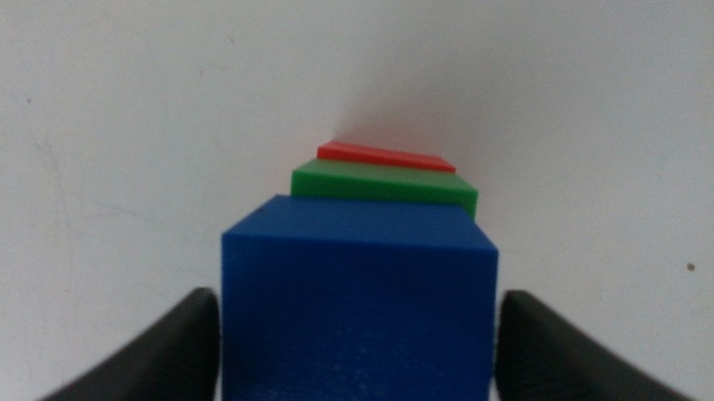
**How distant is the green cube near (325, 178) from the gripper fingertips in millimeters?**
Approximately 54 mm.

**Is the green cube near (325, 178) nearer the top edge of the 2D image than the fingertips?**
Yes.

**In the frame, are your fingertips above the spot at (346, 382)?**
Yes.

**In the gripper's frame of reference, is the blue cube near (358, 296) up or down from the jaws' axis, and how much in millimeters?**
Approximately 15 mm up.

